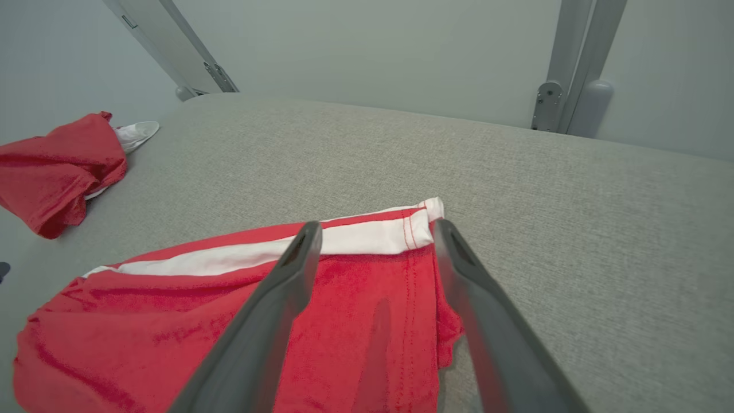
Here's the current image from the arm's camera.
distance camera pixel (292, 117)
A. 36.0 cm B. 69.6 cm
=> A
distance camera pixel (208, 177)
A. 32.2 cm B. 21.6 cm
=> A
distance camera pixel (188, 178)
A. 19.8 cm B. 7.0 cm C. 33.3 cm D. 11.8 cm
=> C
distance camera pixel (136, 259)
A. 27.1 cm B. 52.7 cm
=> A
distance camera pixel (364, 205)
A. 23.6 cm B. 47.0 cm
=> A
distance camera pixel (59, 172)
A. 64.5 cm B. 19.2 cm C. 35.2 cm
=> C
